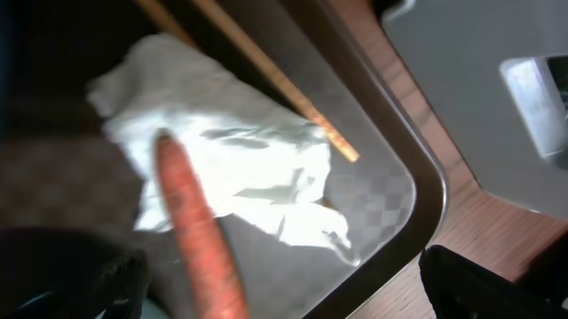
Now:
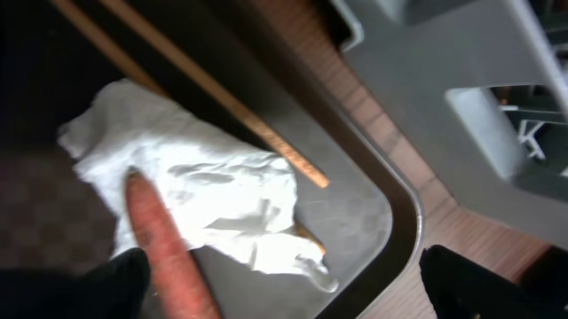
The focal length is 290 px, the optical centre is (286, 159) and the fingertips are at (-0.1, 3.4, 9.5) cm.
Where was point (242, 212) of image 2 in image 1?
[272, 181]
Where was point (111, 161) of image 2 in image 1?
[142, 122]
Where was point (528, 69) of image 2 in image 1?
out of view
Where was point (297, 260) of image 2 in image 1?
[323, 233]
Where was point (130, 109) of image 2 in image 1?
[167, 65]
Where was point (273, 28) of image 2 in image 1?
out of view
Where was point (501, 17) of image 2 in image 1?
out of view
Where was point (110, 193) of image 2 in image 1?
[139, 155]
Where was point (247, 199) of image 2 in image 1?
[279, 168]
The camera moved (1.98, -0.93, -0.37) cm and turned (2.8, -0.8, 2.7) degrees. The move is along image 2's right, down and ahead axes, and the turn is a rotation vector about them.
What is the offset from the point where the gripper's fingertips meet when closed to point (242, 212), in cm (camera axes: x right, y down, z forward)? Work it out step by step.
In image 1: (272, 181)
Lens distortion: small
Without the rotation = (272, 181) rotated by (-2.8, 0.8, -2.7) degrees = (277, 196)
Disparity in x = 277 - 242 = 35 px
Pixels from centre = 277 - 286 = -9 px
Depth = (focal length * move right - pixels from centre * move ahead) / disparity = (290 * 1.98 - (-9) * (-0.37)) / 35 = (574.2 - 3.33) / 35 = 570.87 / 35 = 16.3 cm
Right of the camera = (x - centre x) * depth / focal length = (242 - 286) * 16.3 / 290 = -2.5 cm
Down from the camera = (y - centre y) * depth / focal length = (212 - 159) * 16.3 / 290 = 3.0 cm
From the fingertips = (right, down, depth) - fingertips = (-2.5, 3.0, 16.3) - (-0.1, 3.4, 9.5) = (-2.4, -0.4, 6.8) cm
Between the fingers? no
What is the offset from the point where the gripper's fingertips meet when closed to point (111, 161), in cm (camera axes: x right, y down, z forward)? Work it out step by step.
In image 1: (142, 122)
Lens distortion: small
Without the rotation = (142, 122) rotated by (-2.8, 0.8, -2.7) degrees = (146, 143)
Disparity in x = 146 - 111 = 35 px
Pixels from centre = 146 - 286 = -140 px
Depth = (focal length * move right - pixels from centre * move ahead) / disparity = (290 * 1.98 - (-140) * (-0.37)) / 35 = (574.2 - 51.8) / 35 = 522.4 / 35 = 14.9 cm
Right of the camera = (x - centre x) * depth / focal length = (111 - 286) * 14.9 / 290 = -9.0 cm
Down from the camera = (y - centre y) * depth / focal length = (161 - 159) * 14.9 / 290 = 0.1 cm
From the fingertips = (right, down, depth) - fingertips = (-9.0, 0.1, 14.9) - (-0.1, 3.4, 9.5) = (-8.9, -3.3, 5.4) cm
Between the fingers? no
